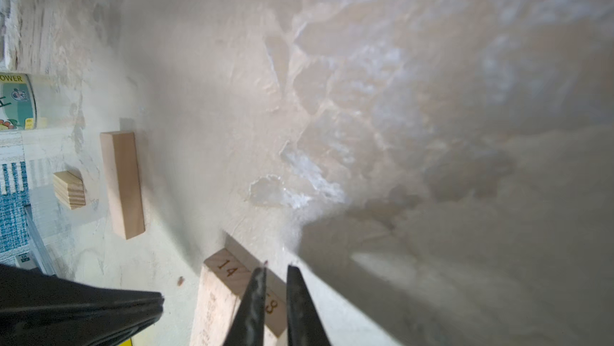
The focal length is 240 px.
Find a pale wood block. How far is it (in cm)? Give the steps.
Position in the image: (119, 147)
Edge pixels: (116, 131), (128, 238)
Size in pixels = sqrt((128 - 116)**2 + (238 - 131)**2) = 108 px
Physical size ~ 7.6 cm
Distance = focal length * physical size / size in pixels = 240 * 7.6 / 108 = 16.9 cm
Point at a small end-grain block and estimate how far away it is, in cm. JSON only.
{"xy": [68, 188], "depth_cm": 26.4}
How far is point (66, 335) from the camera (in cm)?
10.2
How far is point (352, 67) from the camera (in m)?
0.081
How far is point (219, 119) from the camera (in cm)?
12.3
